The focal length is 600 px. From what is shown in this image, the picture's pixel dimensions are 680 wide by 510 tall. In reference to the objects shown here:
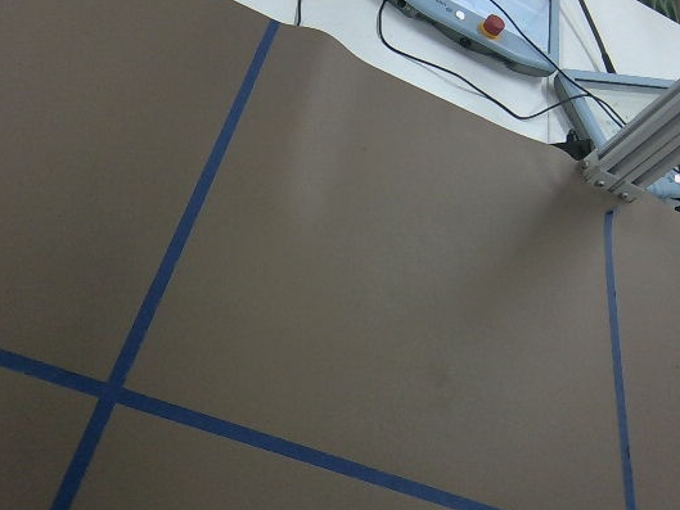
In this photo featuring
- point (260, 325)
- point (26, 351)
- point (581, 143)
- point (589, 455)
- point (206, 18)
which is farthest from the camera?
point (581, 143)

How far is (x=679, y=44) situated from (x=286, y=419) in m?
1.16

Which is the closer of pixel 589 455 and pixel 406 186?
pixel 589 455

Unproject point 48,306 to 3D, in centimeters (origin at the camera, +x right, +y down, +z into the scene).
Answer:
(-18.5, 3.3, 38.0)

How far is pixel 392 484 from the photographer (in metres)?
0.41

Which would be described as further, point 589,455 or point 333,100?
point 333,100

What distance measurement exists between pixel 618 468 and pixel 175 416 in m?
0.35

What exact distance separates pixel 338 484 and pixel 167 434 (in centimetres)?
11.5

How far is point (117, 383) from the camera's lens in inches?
14.66

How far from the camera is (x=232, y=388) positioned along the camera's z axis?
1.305 feet

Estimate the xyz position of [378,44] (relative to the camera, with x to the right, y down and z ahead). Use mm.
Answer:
(52, -286, 811)

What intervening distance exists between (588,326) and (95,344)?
41.8 cm

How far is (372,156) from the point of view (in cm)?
55.2

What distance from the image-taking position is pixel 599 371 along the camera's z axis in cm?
52.7

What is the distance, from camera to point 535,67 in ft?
2.90

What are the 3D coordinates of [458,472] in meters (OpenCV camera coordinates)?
(0.085, 0.156, 0.429)

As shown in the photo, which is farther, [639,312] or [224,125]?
[639,312]

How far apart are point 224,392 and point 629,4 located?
3.816 ft

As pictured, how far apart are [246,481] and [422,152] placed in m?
0.35

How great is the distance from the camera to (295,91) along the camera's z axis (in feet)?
1.82

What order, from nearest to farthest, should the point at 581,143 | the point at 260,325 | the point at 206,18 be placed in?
the point at 260,325
the point at 206,18
the point at 581,143

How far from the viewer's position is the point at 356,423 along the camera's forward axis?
418 mm

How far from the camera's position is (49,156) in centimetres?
43.1
